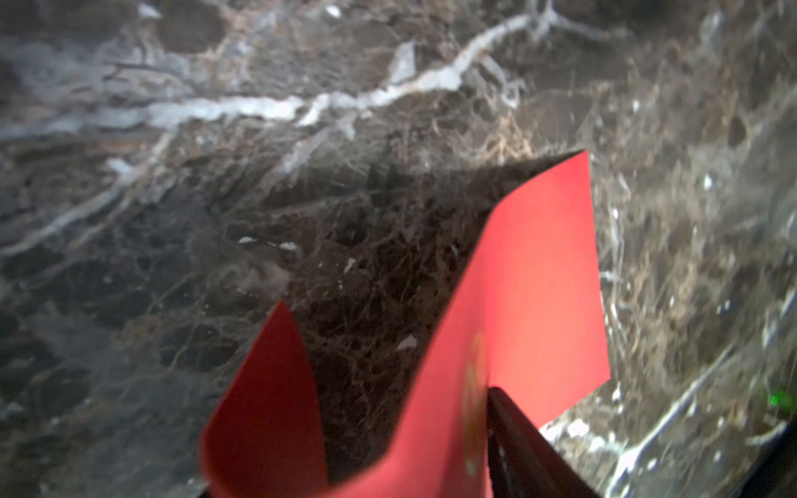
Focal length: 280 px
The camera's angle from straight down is 22 degrees.
